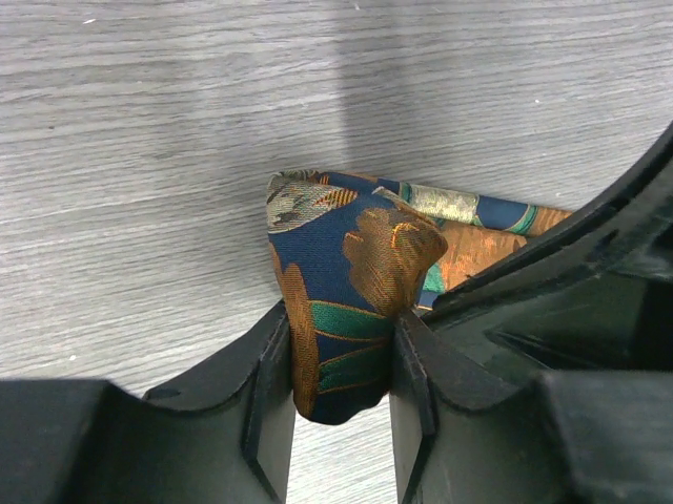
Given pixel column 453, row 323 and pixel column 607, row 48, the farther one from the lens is pixel column 607, row 48.
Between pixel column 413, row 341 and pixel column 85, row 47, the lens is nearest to pixel column 413, row 341.
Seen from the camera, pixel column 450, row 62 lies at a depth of 191 millimeters.
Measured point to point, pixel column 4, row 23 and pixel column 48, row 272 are 79 millimeters apart.
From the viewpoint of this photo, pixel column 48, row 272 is 160 millimeters away.
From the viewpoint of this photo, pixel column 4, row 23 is 139 millimeters away.
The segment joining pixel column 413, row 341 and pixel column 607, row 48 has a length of 202 millimeters.
